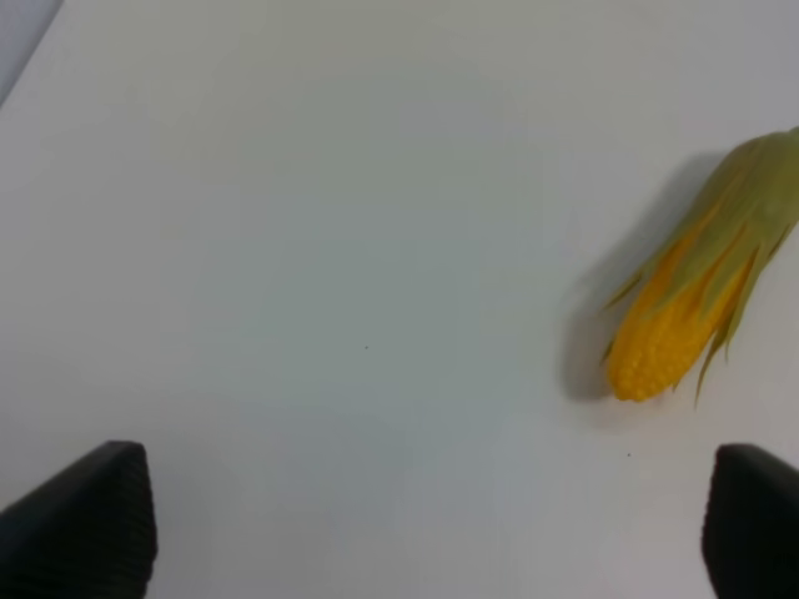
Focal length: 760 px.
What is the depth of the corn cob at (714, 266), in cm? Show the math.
True size ≈ 4.3 cm
Endpoints: (669, 238), (752, 291)
Size in pixels = √((752 − 669)² + (291 − 238)²) = 98 px
Distance = focal length × true size / size in pixels = 760 × 4.3 / 98 = 33.3 cm
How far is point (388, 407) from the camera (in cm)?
36.8
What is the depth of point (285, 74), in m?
0.452
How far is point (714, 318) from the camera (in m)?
0.334
